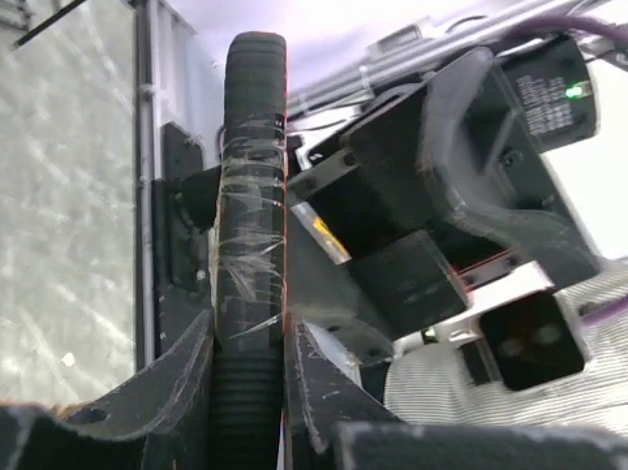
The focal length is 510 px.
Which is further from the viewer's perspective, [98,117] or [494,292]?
[98,117]

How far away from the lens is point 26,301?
1.164ft

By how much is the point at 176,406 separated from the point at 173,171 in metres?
0.52

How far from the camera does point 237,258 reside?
125 millimetres

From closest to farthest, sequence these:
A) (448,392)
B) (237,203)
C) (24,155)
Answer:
(237,203), (24,155), (448,392)

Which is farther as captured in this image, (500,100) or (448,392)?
(448,392)

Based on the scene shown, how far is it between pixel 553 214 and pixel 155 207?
1.396ft

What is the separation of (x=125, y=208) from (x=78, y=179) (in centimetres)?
5.9

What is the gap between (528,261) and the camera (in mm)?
205

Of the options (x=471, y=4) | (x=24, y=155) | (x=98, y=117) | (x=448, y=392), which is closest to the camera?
(x=24, y=155)

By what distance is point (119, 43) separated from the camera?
1.828 feet

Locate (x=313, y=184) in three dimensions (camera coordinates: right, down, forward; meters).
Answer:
(-0.001, -0.022, 0.226)

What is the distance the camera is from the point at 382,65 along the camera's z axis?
82.8 centimetres

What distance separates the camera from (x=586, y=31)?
0.853 ft

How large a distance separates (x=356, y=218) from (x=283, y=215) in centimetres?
10.6

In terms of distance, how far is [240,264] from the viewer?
0.12 metres

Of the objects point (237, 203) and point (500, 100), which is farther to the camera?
point (500, 100)

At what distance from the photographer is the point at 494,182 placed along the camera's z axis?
0.591 ft

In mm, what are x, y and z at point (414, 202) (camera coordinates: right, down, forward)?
(42, -13, 218)

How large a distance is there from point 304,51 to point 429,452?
32.95 inches

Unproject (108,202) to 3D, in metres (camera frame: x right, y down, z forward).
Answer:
(-0.193, -0.031, 0.468)

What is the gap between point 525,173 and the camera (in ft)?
0.65

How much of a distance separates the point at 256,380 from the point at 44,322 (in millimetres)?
336
